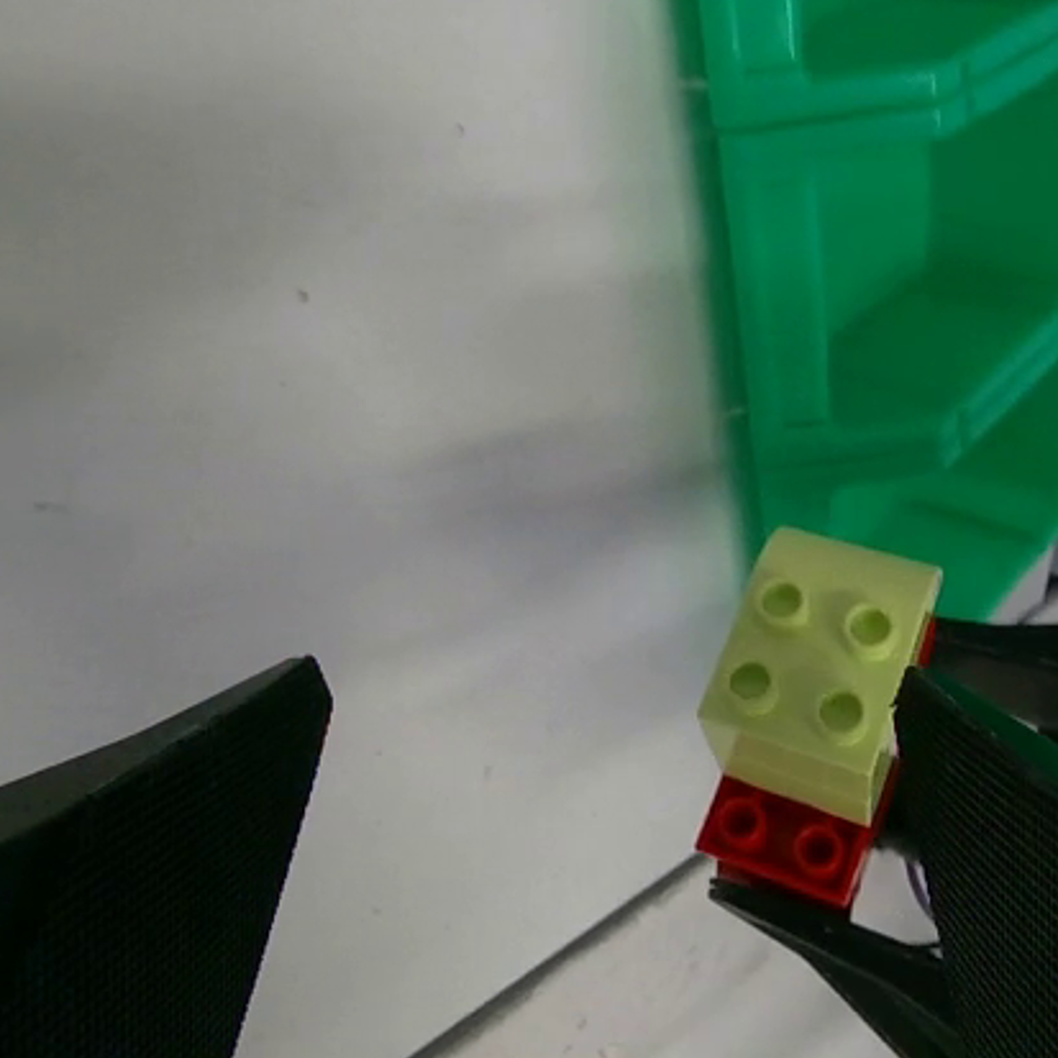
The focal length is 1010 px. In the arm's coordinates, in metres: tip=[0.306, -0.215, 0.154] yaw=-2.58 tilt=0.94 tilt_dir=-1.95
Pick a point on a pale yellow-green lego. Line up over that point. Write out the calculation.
Pale yellow-green lego: pixel (833, 616)
Spot straight below the gripper: (176, 476)
Error right in the image ≈ 0.049 m
Error up in the image ≈ -0.003 m
Image right, in the arm's axes = (cos(yaw), sin(yaw)) = (cos(-2.58), sin(-2.58)) = (-0.846, -0.533)
Image up, in the arm's axes = (-sin(yaw), cos(yaw)) = (0.533, -0.846)
Move = error right × image right + error up × image up = 0.049 × (-0.846, -0.533) + (-0.003) × (0.533, -0.846) = (-0.043, -0.024) m
New position = tip + move = (0.306, -0.215) + (-0.043, -0.024) = (0.263, -0.239) m
Length of the move = √((-0.043)² + (-0.024)²) = 0.049 m
Lined up before moving (within 0.02 m)? 0.049 ≥ 0.02, so no
